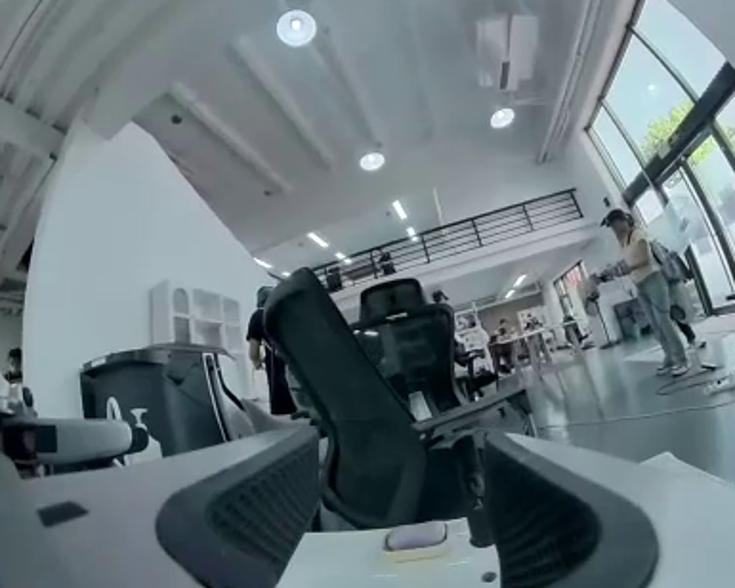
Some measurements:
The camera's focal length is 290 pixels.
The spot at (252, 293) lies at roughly 3.77 m from the camera.
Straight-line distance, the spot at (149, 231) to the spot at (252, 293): 1.54 m.
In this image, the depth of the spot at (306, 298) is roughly 0.52 m.
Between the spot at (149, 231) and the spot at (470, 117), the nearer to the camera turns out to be the spot at (149, 231).
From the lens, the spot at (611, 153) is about 3.94 m away.
